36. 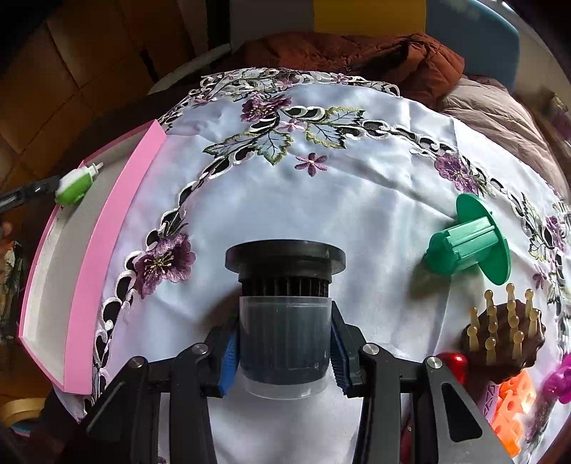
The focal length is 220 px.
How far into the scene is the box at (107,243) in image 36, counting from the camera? about 0.148 metres
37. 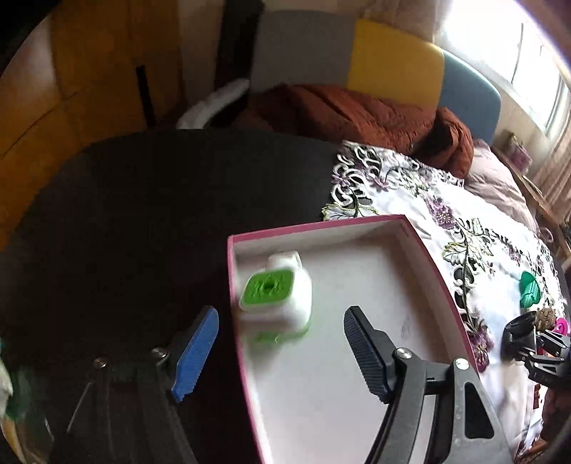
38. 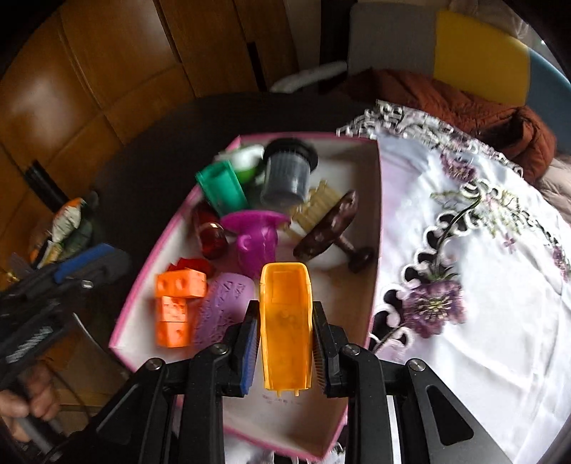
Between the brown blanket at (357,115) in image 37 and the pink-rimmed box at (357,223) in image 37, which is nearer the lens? the pink-rimmed box
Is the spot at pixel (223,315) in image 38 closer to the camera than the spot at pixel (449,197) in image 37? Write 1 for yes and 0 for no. 1
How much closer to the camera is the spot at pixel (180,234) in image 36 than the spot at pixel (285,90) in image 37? 0.427 metres
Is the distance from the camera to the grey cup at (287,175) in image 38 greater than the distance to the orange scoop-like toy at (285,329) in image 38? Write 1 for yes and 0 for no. 1
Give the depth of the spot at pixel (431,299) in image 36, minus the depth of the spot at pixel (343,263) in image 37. -0.092 metres
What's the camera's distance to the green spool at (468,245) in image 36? about 0.099 metres
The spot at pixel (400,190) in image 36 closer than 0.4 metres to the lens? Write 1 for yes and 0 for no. 1
